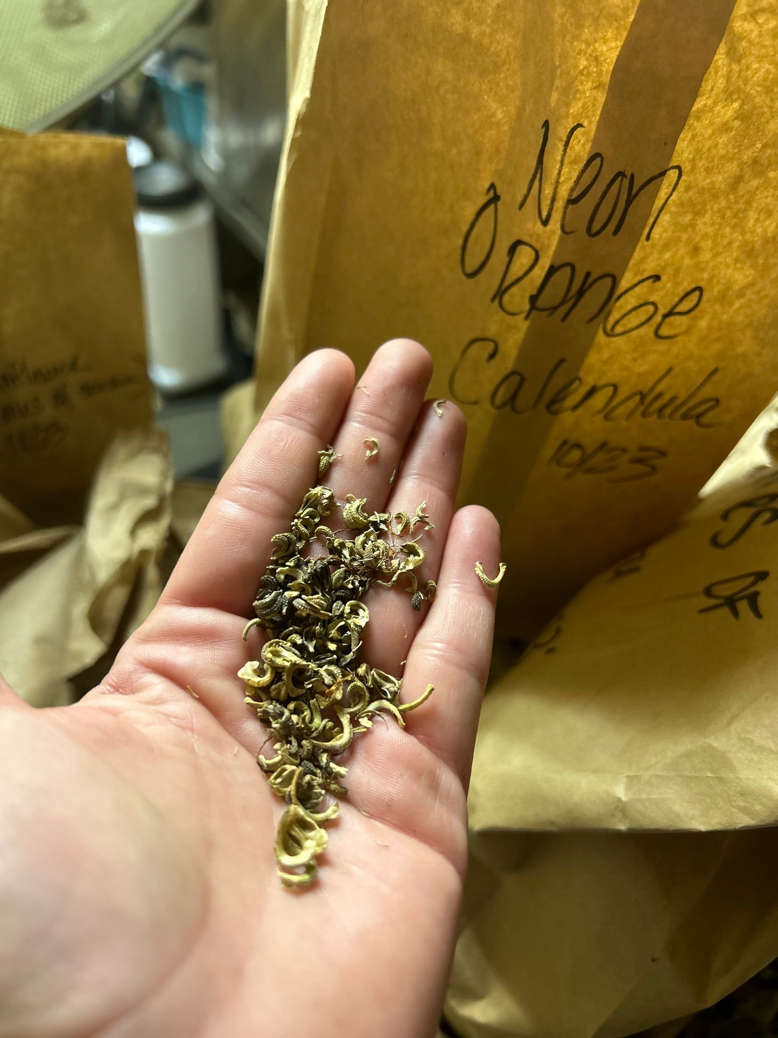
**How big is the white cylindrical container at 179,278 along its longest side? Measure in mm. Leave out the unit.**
190

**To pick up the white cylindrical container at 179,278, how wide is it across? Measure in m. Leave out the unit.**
0.063

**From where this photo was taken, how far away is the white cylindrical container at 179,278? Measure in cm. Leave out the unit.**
78.5

